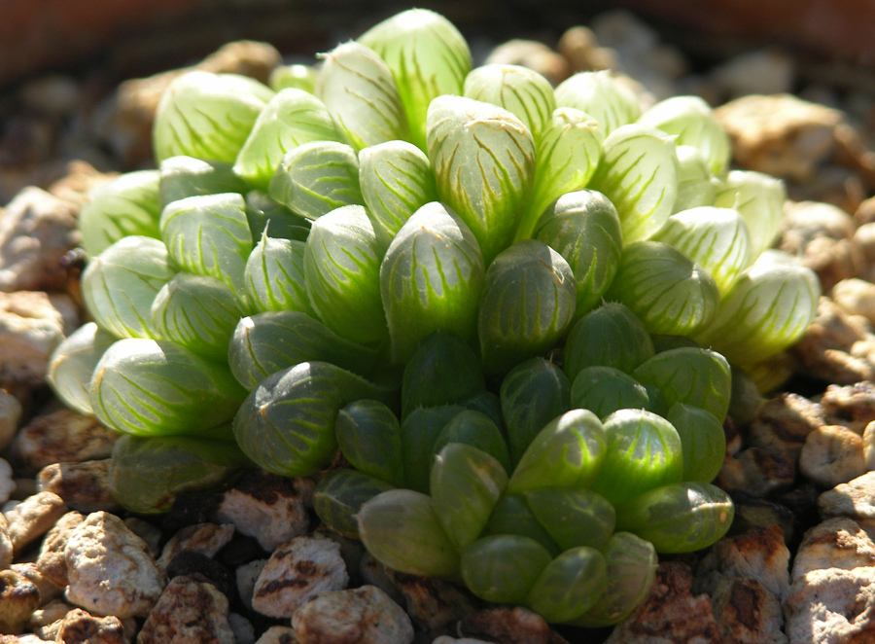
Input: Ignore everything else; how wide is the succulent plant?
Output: 7.1 centimetres
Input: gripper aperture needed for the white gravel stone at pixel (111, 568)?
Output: 1.0 centimetres
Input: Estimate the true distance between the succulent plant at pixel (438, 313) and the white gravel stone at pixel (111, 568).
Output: 4.1 centimetres
